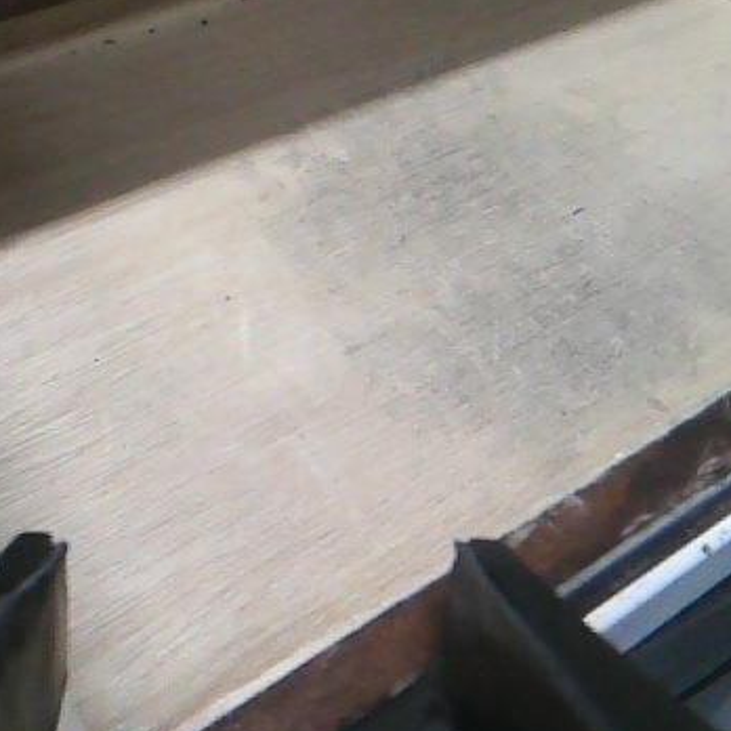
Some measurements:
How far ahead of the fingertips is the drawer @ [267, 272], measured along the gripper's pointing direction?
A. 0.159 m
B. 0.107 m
A. 0.159 m

